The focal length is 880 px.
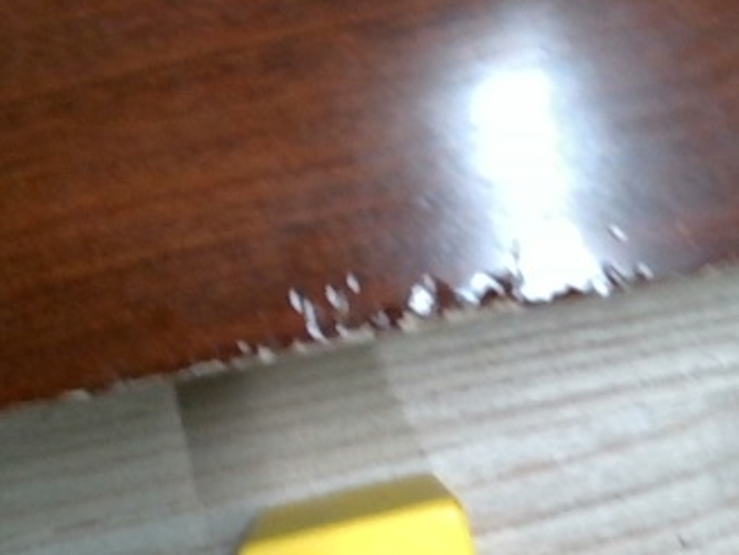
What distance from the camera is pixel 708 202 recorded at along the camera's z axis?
153 millimetres

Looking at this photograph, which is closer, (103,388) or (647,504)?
(103,388)

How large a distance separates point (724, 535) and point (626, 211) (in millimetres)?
123

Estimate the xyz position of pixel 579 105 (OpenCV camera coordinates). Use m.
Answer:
(0.036, -0.029, 0.154)

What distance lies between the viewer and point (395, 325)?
0.487 feet

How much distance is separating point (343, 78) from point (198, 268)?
0.133 ft

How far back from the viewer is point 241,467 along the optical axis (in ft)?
0.744

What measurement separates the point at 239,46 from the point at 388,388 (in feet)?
0.348

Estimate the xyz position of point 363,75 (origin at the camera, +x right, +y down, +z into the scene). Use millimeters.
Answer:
(-1, -34, 154)

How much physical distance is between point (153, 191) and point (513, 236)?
0.201 ft

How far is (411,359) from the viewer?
231 millimetres

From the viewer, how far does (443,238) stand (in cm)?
15.1

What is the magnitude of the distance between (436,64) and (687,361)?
124mm

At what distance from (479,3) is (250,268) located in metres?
0.060

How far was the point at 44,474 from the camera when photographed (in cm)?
22.5

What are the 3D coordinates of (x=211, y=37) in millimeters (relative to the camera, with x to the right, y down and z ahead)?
(-26, -40, 154)

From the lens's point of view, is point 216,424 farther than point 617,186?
Yes

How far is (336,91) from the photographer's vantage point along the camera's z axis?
6.03 inches

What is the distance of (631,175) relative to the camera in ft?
0.502

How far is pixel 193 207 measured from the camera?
0.492ft

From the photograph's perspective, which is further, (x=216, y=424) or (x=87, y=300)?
(x=216, y=424)
